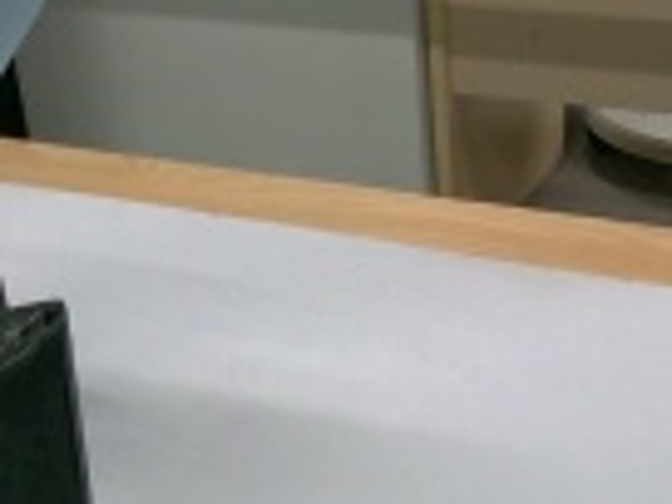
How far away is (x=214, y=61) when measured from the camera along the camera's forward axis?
1.720 metres

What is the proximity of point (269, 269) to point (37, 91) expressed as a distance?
154.7cm

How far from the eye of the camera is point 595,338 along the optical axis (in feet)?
1.277

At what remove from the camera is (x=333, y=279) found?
1.485 ft

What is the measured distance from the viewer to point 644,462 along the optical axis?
0.321 meters

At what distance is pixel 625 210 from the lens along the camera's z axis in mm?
1885

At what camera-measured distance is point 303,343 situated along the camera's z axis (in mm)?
408

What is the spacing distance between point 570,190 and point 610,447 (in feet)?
5.603

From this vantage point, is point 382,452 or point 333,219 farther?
point 333,219

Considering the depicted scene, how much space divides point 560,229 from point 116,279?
0.686 feet

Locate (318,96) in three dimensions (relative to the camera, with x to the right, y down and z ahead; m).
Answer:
(-0.019, -0.236, 1.662)

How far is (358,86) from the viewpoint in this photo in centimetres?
162.7

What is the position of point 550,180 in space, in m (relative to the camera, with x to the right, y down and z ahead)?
(0.417, -0.137, 2.030)

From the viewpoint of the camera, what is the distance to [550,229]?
522 millimetres

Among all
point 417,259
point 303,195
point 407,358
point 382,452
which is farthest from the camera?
point 303,195

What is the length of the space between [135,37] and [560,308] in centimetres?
145.9

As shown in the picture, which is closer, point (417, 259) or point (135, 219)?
point (417, 259)

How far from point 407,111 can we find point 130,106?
495mm

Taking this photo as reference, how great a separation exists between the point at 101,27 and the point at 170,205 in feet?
4.199

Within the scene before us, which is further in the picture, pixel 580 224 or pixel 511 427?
pixel 580 224

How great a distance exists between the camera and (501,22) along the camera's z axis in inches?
59.64

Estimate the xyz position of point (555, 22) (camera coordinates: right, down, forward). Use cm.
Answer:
(30.9, -32.0, 147.3)

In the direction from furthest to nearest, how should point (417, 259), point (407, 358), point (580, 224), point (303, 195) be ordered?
point (303, 195)
point (580, 224)
point (417, 259)
point (407, 358)
